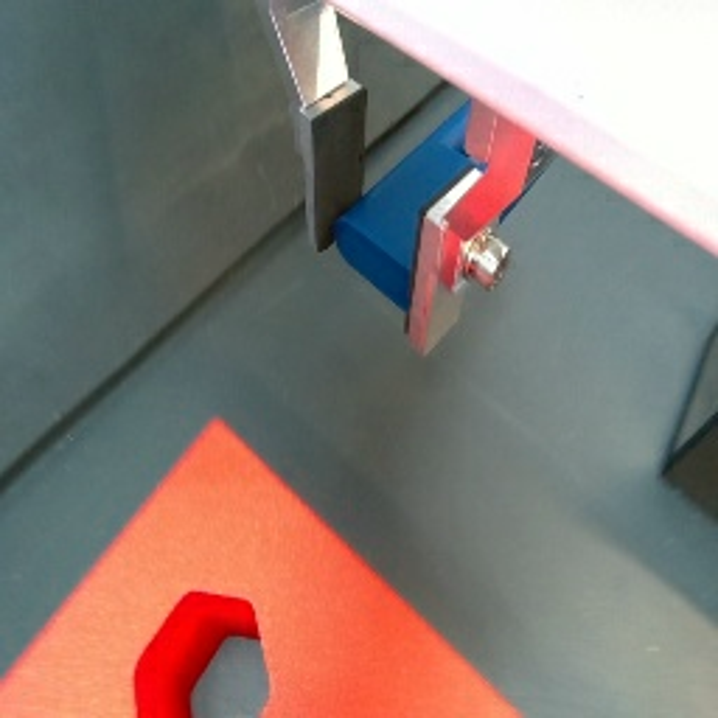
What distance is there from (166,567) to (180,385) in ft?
0.321

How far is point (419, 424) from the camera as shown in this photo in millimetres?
203

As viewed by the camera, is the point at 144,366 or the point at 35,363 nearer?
the point at 35,363

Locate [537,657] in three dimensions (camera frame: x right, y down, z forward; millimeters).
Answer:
(69, 82, 161)

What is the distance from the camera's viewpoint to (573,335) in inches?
8.92

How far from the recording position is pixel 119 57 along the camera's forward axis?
0.202m

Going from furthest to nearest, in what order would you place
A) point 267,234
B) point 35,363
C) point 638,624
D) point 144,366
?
point 267,234
point 144,366
point 35,363
point 638,624

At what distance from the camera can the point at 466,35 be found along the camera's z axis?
2.87 inches

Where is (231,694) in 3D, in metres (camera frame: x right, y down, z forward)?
(-0.042, 0.089, 0.155)

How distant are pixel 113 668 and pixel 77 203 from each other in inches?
6.00

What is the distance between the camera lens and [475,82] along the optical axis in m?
0.075

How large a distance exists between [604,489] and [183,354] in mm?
201

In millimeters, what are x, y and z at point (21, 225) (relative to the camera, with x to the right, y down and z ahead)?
(-140, -43, 184)

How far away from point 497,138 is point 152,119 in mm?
178

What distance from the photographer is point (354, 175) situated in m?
0.157

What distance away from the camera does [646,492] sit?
18.9 cm

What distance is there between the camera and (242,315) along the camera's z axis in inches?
9.10

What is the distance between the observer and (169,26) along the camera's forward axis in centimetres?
21.4

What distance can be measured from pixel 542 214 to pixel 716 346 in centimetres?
10.3

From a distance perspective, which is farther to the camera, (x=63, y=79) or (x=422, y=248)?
(x=63, y=79)

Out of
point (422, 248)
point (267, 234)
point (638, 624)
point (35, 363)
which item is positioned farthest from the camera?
point (267, 234)

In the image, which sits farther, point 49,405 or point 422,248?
point 49,405

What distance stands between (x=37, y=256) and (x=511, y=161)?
7.60 inches
